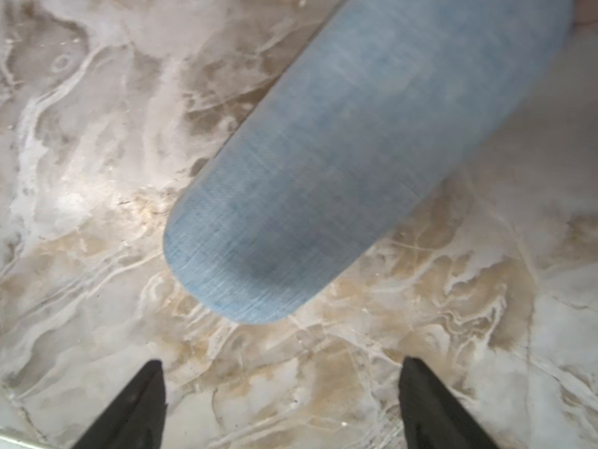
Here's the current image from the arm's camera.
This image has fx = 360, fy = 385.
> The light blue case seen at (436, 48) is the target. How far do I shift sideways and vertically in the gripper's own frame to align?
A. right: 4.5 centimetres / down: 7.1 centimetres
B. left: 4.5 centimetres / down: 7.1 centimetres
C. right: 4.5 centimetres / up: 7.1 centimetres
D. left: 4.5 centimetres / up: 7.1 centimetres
C.
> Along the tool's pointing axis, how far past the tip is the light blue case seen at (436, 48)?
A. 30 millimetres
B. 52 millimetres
B.
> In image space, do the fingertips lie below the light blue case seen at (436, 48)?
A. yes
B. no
A.
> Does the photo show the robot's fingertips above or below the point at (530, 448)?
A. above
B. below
A.
